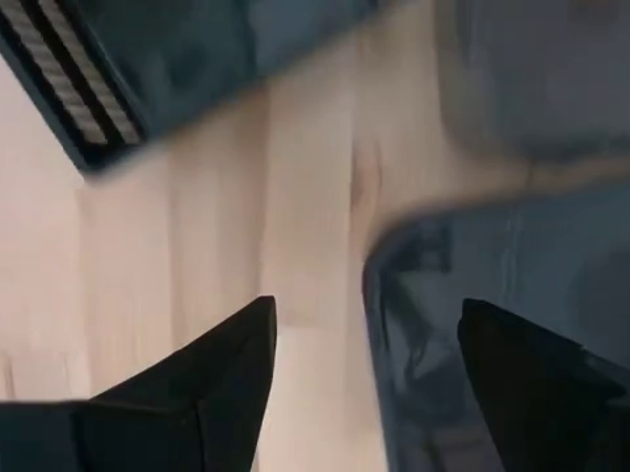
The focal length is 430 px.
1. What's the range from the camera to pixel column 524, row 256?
21.9 cm.
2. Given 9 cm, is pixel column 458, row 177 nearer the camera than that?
No.
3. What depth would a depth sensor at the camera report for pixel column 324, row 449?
23.4 cm.
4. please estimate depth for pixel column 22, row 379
23.3 cm.
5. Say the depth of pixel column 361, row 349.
22.7 cm.
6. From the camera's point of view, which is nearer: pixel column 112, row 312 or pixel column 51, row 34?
Pixel column 51, row 34.
